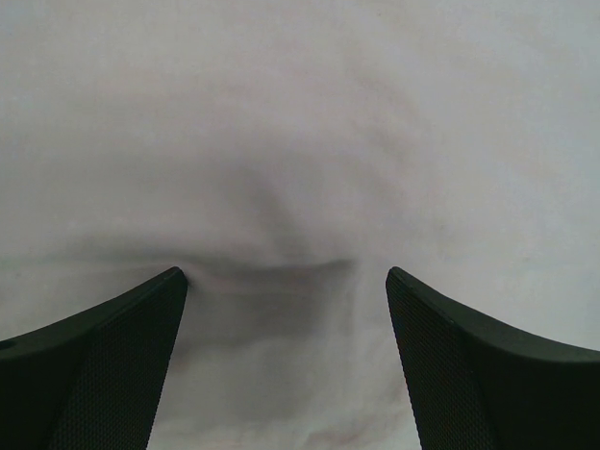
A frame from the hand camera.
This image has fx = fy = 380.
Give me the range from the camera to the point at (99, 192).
14cm
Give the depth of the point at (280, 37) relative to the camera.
15cm
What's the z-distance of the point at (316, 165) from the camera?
16cm
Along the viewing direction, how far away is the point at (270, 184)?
16cm
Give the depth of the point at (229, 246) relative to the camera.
16cm
